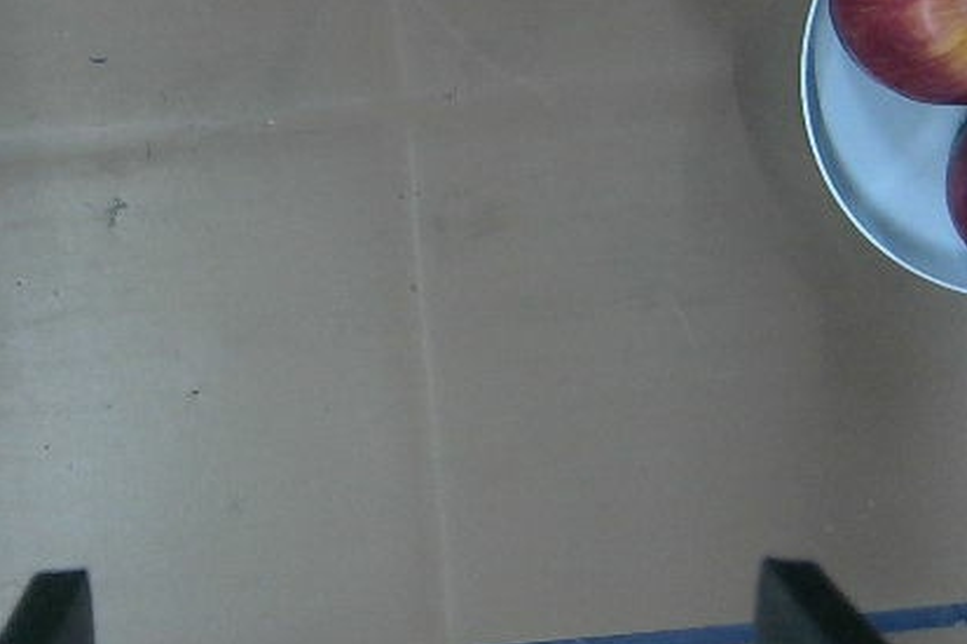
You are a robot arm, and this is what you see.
Relative to the plate at column 881, row 146, is the gripper positioned on the left or the right in this image?
Answer: left
Hey, if I want the gripper to keep clear of the apple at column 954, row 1, should it head down or up in the picture?
Answer: down
Toward which side of the photo does the apple have to be moved to sit in line with the gripper?
Answer: left
With a forward move of 510 mm, do the fingertips end up beyond where they'd be level with the apple? True or false?
Answer: true
is the plate at column 881, row 146 down or up from the apple in the frame
Answer: down
If the gripper travels 200 mm the way it's pointing, do its fingertips pass the point level with the plate at column 881, row 146? True or false?
Answer: false
